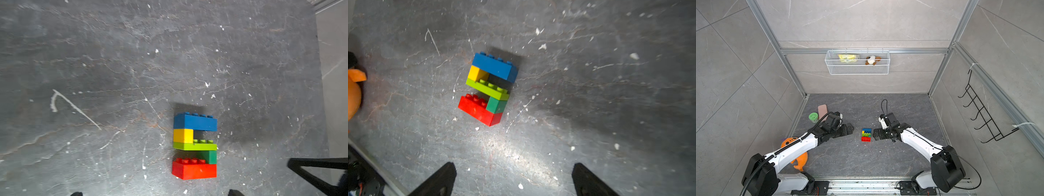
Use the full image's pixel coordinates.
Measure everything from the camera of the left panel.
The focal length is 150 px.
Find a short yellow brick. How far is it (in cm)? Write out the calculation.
Position in the image: (182, 135)
Opposite edges: (173, 135), (193, 136)
Apparent size = √((193 − 173)² + (136 − 135)²) = 20 px
Real size ≈ 3.1 cm
Distance from the camera = focal length × real size / apparent size = 150 × 3.1 / 20 = 23.2 cm
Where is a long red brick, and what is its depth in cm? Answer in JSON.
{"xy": [194, 171], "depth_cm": 21.6}
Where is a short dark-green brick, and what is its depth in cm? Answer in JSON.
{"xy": [209, 156], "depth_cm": 23.0}
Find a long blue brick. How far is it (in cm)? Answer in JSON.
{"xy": [195, 123], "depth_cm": 22.3}
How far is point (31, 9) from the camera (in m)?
0.17
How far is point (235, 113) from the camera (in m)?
0.31
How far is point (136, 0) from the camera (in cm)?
23.3
